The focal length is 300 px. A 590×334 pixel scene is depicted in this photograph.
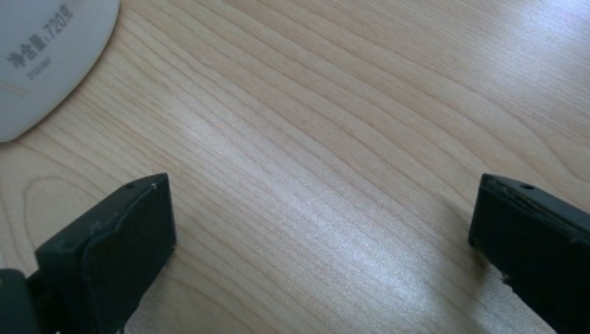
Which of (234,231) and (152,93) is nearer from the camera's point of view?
(234,231)

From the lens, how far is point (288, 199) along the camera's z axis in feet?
0.337

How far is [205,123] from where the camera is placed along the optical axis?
11.6 cm

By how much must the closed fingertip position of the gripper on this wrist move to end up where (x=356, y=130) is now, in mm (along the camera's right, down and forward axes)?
(15, -20, 2)

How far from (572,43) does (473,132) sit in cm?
7.3

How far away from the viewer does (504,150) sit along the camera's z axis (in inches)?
4.36

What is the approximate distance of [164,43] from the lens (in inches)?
5.33

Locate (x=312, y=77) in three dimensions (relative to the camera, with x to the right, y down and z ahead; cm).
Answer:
(0.7, -3.7, 12.6)

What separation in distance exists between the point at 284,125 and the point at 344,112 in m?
0.024

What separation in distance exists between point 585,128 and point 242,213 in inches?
5.20

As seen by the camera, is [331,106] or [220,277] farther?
[331,106]

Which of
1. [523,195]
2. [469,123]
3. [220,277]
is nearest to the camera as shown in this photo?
[523,195]

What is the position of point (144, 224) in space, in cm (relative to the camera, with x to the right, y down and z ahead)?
(-3.4, 1.3, 6.9)

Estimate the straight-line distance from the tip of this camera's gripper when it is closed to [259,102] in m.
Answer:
0.040

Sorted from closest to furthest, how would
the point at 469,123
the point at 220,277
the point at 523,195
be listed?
the point at 523,195
the point at 220,277
the point at 469,123

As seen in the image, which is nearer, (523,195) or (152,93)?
(523,195)

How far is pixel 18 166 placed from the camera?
0.108 meters

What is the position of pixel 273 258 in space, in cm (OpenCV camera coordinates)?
(-0.7, 2.9, 9.4)

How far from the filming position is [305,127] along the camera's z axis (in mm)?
115

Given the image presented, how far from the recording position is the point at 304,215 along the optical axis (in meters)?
0.100

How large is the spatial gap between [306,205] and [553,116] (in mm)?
103

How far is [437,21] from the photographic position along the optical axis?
5.56 inches

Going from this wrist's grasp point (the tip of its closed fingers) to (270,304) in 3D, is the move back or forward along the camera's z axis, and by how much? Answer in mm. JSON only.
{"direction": "back", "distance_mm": 24}

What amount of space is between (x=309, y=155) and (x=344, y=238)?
0.105 feet

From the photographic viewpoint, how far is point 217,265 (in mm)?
93

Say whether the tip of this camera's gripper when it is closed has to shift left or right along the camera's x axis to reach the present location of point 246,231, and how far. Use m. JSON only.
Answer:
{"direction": "left", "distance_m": 0.024}

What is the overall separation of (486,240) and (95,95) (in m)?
0.147
